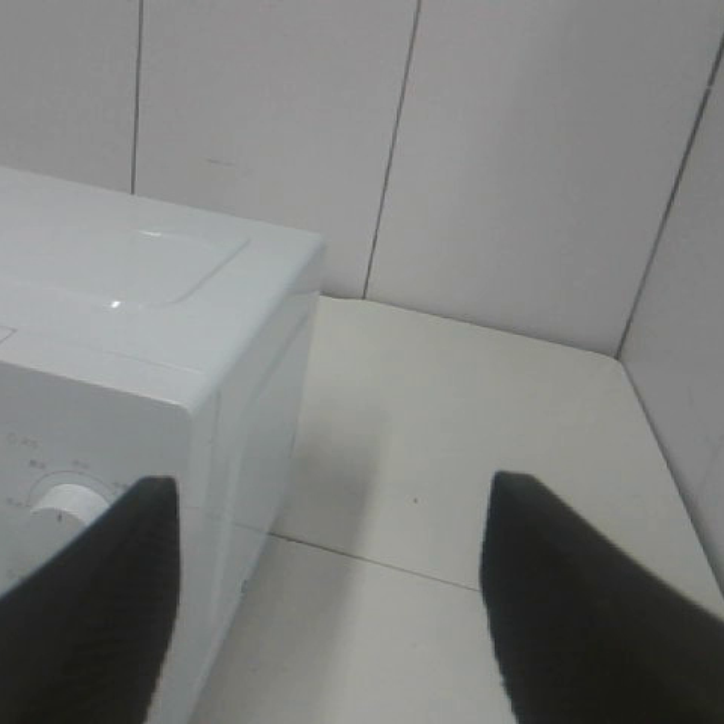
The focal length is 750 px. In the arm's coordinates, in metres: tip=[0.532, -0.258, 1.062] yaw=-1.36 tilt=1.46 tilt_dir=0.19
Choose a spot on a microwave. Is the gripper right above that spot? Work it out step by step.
Microwave: at (62, 340)
Going straight down, the gripper lands: below the picture
Error right in the picture ≈ -0.099 m
Error up in the picture ≈ 0.207 m
Picture right, in the arm's axes = (cos(yaw), sin(yaw)) = (cos(-1.36), sin(-1.36)) = (0.209, -0.978)
Picture up, in the arm's axes = (-sin(yaw), cos(yaw)) = (0.978, 0.209)
Move = error right · picture right + error up · picture up = -0.099 · (0.209, -0.978) + 0.207 · (0.978, 0.209) = (0.182, 0.140) m
Target = tip + move = (0.532, -0.258) + (0.182, 0.140) = (0.714, -0.118) m
Distance to move = √(0.182² + 0.140²) = 0.230 m
Lined up (within 0.02 m)? 0.230 ≥ 0.02, so no
